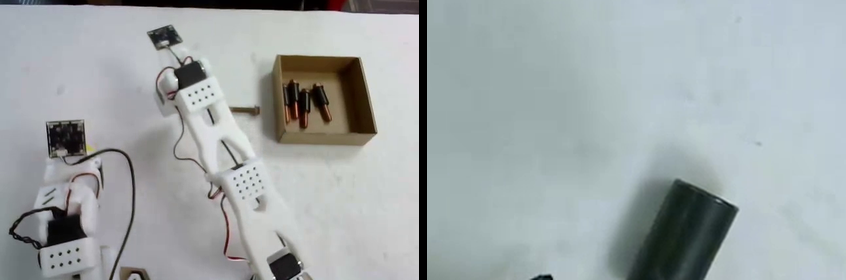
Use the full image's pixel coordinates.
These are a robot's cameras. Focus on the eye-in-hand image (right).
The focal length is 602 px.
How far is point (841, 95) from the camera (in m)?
0.159
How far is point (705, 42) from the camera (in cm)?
15.5
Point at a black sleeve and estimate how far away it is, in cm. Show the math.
Location: (684, 241)
Opposite edges: (646, 237), (708, 269)
Size in pixels = sqrt((708 - 646)^2 + (269 - 237)^2) = 70 px
Physical size ≈ 1.8 cm
Depth = focal length * physical size / size in pixels = 602 * 1.8 / 70 = 15.5 cm
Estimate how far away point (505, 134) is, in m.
0.160
